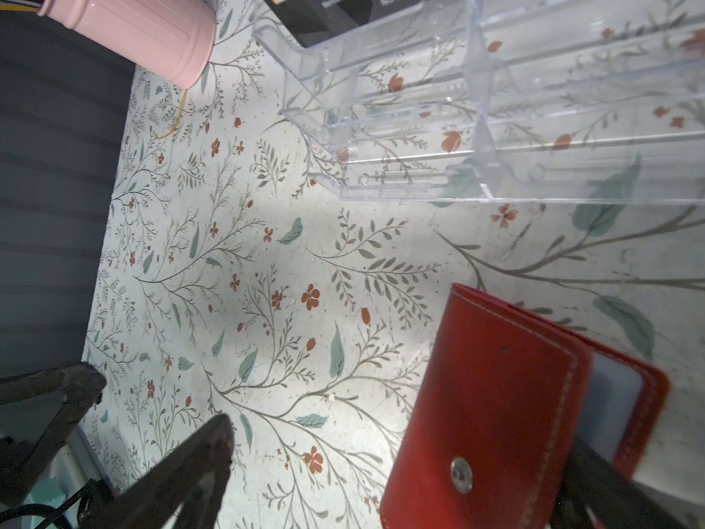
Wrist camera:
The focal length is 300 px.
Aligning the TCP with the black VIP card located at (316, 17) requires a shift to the left.
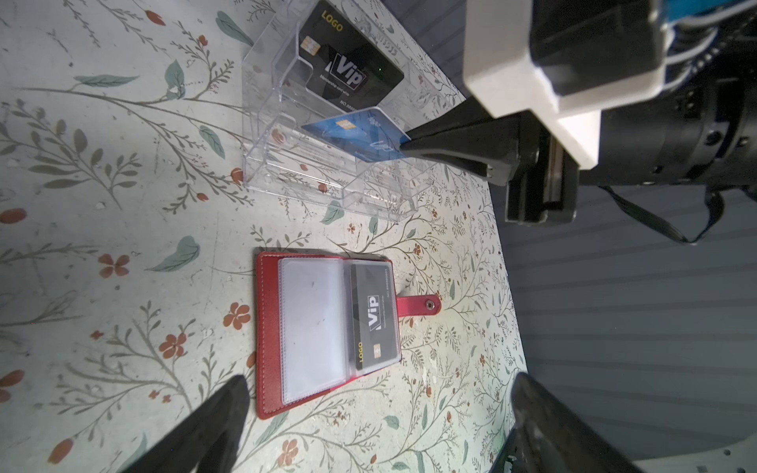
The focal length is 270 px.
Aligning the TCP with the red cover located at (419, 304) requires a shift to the right.
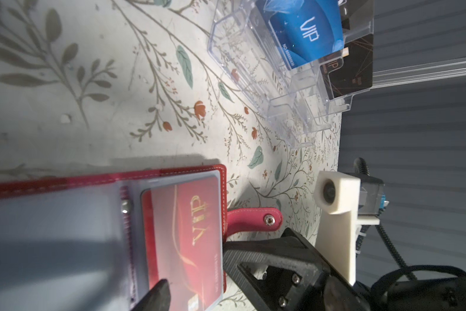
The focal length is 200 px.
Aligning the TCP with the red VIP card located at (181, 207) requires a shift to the left.
